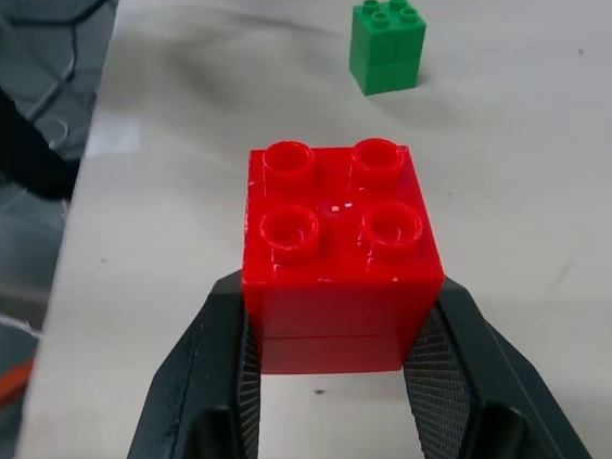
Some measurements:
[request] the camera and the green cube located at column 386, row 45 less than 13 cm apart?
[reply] Nope
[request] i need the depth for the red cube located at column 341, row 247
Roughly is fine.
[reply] 7 cm
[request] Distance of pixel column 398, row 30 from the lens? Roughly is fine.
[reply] 22 cm
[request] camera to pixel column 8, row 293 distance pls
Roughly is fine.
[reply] 36 cm
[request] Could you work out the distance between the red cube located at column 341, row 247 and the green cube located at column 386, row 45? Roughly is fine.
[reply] 19 cm
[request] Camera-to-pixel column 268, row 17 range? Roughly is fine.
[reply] 30 cm
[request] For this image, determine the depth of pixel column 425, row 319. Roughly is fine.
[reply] 8 cm
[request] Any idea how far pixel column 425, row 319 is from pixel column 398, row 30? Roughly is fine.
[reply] 19 cm
